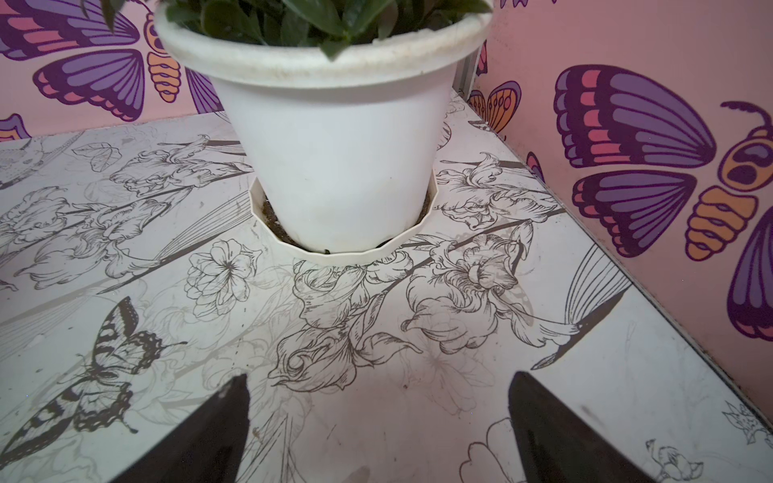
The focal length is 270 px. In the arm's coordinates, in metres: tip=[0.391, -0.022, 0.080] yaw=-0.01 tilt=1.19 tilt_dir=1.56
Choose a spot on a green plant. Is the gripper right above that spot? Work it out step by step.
Green plant: at (333, 22)
Spot straight below the gripper: (380, 431)
Offset right in the image ≈ -0.019 m
Offset up in the image ≈ 0.091 m
Image right, in the arm's axes = (cos(yaw), sin(yaw)) = (cos(-0.01), sin(-0.01)) = (1.000, -0.010)
Image up, in the arm's axes = (-sin(yaw), cos(yaw)) = (0.010, 1.000)
Move = offset right · image right + offset up · image up = -0.019 · (1.000, -0.010) + 0.091 · (0.010, 1.000) = (-0.018, 0.091) m
Target = tip + move = (0.391, -0.022) + (-0.018, 0.091) = (0.373, 0.069) m
Distance to move = √((-0.018)² + 0.091²) = 0.093 m
Lined up (within 0.02 m)? 0.093 ≥ 0.02, so no
